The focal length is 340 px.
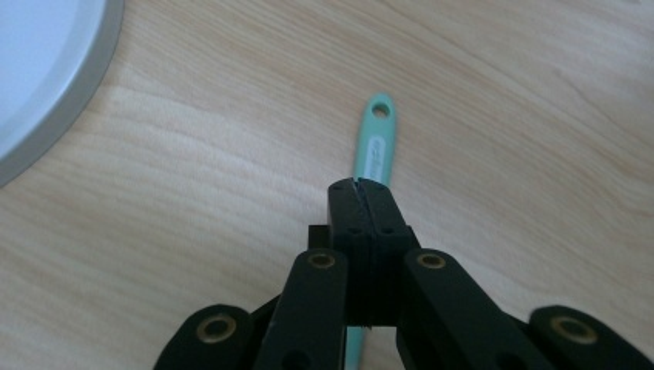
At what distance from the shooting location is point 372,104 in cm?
14.2

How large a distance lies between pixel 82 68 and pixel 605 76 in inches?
9.00

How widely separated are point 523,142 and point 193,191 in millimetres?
141

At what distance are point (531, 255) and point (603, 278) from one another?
3.0cm

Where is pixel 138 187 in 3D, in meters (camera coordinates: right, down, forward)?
(-0.075, 0.001, 0.134)

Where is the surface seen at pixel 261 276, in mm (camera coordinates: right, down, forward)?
(-25, 35, 128)

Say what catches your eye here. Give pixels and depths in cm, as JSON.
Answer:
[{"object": "slim teal handle", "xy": [374, 142], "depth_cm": 13.6}]

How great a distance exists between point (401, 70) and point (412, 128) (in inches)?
1.11

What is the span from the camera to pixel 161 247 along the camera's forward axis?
12.9 cm

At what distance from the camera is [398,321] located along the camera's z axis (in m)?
0.08

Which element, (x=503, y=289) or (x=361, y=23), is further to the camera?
(x=361, y=23)

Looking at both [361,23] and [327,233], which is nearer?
[327,233]

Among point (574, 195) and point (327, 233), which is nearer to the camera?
point (327, 233)

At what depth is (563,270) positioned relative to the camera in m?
0.13

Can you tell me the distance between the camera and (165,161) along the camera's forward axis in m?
0.14

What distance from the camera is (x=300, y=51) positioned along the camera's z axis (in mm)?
150

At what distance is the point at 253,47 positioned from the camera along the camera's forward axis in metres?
0.15

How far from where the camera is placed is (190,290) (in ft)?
0.41
